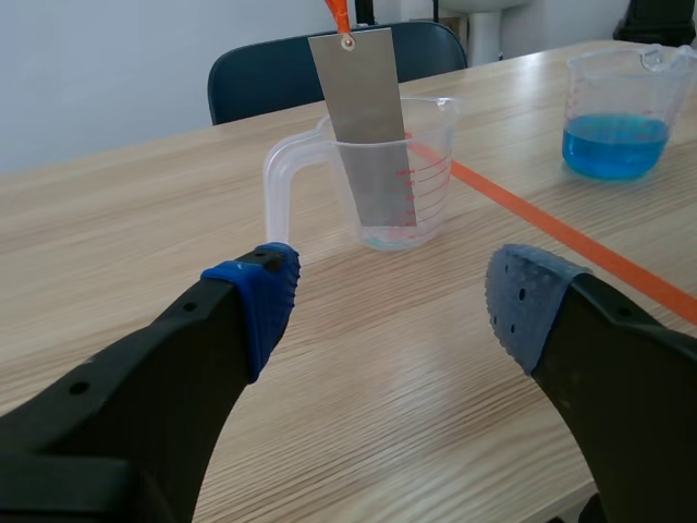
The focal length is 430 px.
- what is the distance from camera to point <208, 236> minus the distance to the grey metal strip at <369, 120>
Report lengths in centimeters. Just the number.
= 11.0
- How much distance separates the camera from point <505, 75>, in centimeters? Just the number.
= 65.5
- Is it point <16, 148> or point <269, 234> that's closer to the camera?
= point <269, 234>
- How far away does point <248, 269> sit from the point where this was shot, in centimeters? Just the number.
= 11.2
